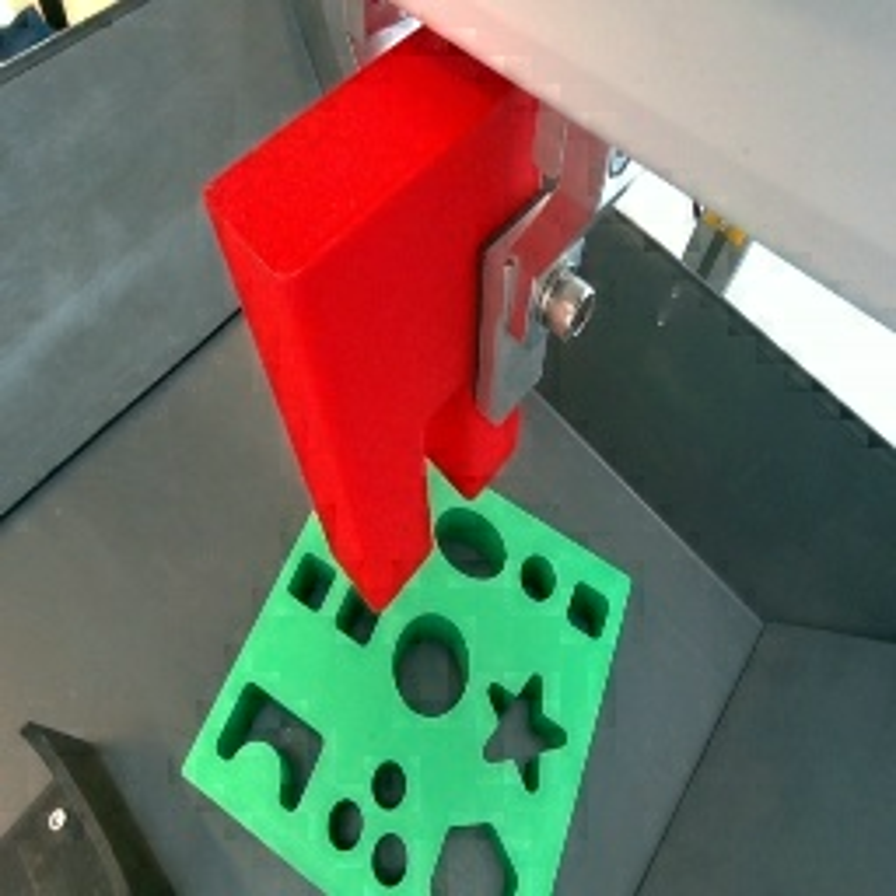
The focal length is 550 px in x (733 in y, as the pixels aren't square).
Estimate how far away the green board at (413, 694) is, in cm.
35.4
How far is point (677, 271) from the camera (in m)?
0.393
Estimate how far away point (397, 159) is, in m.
0.100
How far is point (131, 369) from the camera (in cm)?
48.6
